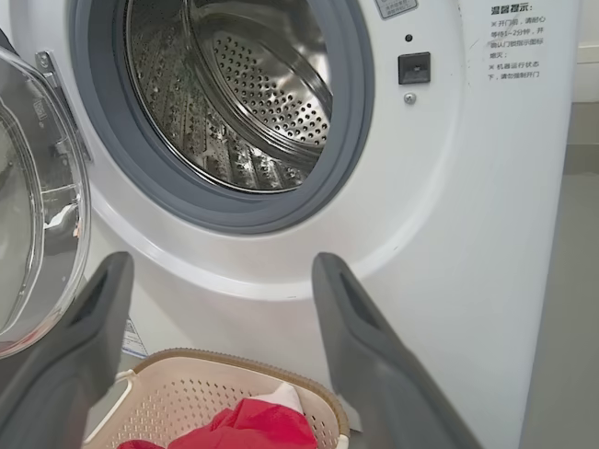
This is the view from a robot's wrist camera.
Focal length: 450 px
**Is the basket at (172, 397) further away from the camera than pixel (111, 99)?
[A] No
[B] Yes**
B

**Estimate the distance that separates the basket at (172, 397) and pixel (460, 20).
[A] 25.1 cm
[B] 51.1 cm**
B

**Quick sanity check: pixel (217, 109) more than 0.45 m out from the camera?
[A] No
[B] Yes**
B

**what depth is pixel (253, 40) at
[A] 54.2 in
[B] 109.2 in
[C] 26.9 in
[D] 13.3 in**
C

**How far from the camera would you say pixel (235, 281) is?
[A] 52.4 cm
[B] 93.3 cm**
A

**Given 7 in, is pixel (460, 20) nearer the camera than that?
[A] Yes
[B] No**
B

